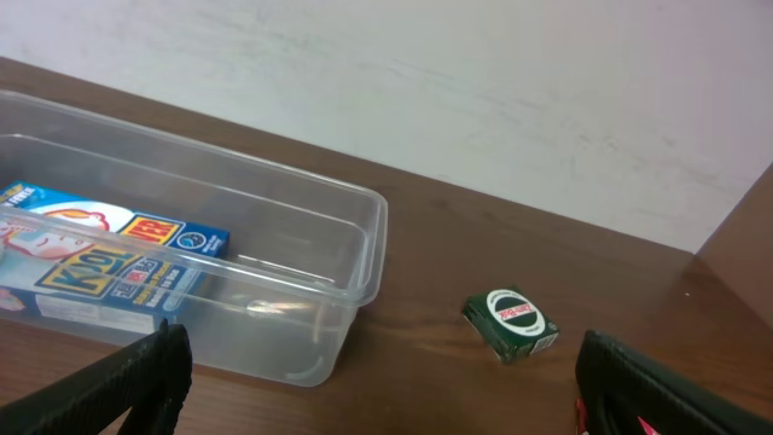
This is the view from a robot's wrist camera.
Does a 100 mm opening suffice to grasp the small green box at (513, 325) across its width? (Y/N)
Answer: Y
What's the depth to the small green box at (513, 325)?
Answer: It's 0.342 m away.
